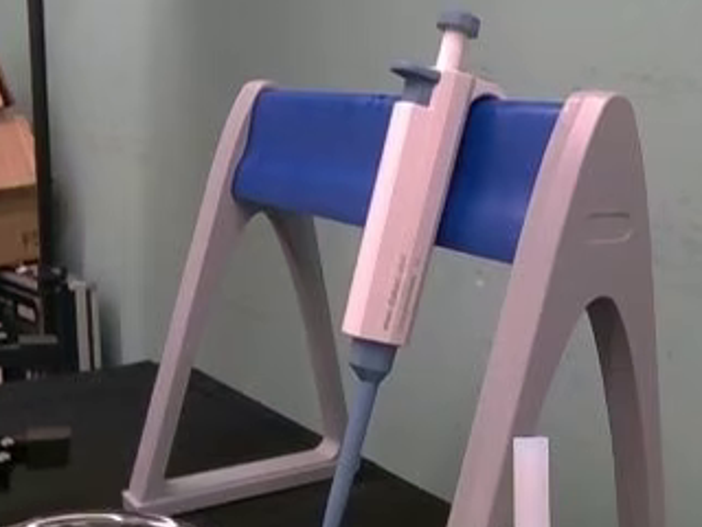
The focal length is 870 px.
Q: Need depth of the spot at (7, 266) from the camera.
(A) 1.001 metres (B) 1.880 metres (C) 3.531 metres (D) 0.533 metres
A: B
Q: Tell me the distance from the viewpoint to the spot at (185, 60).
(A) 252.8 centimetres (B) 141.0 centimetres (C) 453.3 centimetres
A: B
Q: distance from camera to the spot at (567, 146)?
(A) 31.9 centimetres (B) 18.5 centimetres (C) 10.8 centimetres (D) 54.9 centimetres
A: A
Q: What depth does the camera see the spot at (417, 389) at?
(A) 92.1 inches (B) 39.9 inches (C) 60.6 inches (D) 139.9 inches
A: B
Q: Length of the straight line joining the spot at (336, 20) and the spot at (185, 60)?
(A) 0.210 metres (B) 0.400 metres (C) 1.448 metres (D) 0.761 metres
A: B
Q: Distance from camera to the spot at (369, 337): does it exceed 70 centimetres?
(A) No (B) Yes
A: A
